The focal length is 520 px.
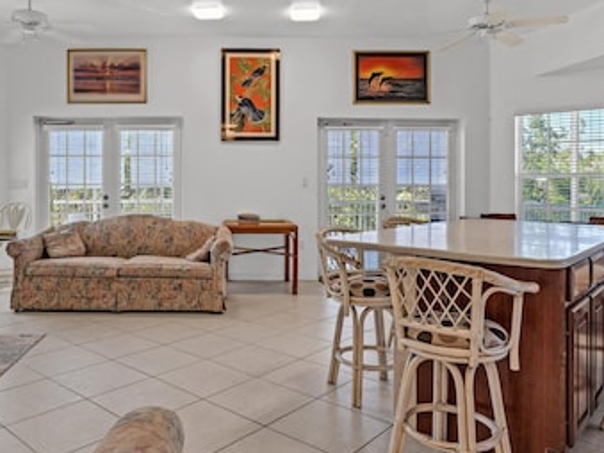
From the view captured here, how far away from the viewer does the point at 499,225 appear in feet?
12.6

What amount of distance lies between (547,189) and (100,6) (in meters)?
5.35

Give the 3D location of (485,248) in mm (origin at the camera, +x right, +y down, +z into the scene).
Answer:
(800, 87, 2498)

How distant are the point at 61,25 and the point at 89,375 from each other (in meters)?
3.99

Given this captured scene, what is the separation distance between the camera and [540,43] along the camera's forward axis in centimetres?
611

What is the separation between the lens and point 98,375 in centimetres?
331

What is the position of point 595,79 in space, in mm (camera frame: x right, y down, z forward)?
(3166, -1639, 6107)

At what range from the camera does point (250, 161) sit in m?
6.33

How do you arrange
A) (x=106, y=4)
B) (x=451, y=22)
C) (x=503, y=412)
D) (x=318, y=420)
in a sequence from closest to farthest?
(x=503, y=412) < (x=318, y=420) < (x=106, y=4) < (x=451, y=22)

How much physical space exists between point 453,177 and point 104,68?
454cm

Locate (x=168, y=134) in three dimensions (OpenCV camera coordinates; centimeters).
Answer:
(-167, -114, 626)

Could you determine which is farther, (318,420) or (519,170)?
(519,170)

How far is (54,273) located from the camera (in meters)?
4.77

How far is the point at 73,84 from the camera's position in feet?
19.6

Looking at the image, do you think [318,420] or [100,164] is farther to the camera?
[100,164]

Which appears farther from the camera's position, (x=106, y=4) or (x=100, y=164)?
(x=100, y=164)

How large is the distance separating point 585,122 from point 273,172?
11.5 feet

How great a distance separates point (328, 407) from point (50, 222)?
15.3 feet

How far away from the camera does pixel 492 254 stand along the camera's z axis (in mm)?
2319

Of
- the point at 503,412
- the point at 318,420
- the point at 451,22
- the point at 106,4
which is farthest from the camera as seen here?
the point at 451,22

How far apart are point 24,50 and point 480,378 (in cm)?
606

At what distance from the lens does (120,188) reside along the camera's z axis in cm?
627

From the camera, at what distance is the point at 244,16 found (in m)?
5.32
